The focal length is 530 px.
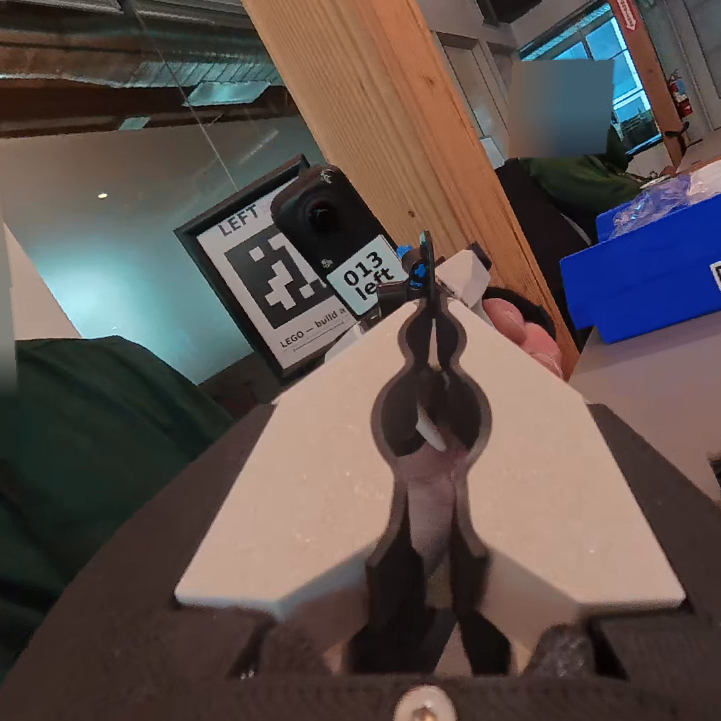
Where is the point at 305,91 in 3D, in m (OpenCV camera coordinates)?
(-0.072, -0.390, 0.783)

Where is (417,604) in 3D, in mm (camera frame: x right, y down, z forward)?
(34, 132, 288)

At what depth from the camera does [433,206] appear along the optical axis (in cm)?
74.7

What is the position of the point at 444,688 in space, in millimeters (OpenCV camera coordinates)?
(9, 32, 52)

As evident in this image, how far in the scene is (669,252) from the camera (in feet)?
1.438

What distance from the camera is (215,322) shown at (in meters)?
2.181

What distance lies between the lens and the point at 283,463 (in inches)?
3.34

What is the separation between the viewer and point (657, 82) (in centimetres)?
409.7

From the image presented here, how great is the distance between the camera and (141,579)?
0.070 metres

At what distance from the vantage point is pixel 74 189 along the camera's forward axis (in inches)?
75.30

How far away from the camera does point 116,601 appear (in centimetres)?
6.8

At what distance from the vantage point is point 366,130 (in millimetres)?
756
